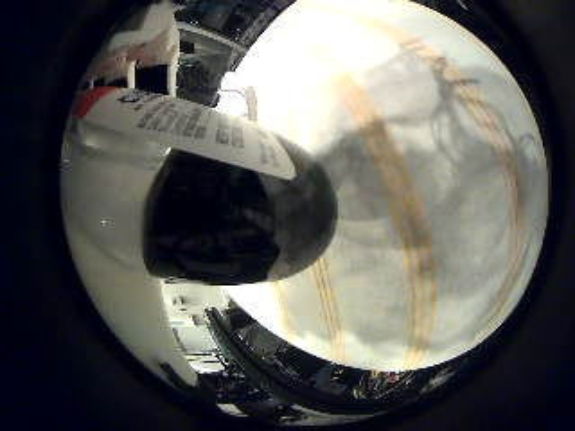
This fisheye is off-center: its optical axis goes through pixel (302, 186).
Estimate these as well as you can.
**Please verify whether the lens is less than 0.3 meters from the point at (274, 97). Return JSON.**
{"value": true}

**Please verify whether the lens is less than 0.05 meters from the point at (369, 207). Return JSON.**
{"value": false}

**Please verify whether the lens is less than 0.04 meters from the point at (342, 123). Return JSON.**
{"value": false}

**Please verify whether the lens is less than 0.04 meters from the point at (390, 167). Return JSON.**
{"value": false}

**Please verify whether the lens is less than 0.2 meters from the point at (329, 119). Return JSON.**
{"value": true}

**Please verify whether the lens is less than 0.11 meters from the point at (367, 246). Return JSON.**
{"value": true}

